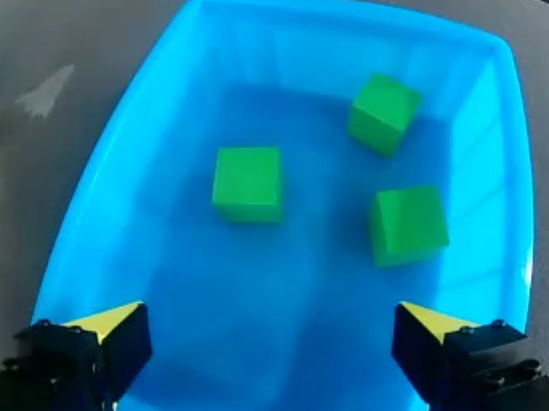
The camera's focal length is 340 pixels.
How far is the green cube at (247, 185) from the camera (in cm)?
15.7
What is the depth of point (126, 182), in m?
0.15
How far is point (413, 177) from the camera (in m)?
0.18
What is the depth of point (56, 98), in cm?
24.2
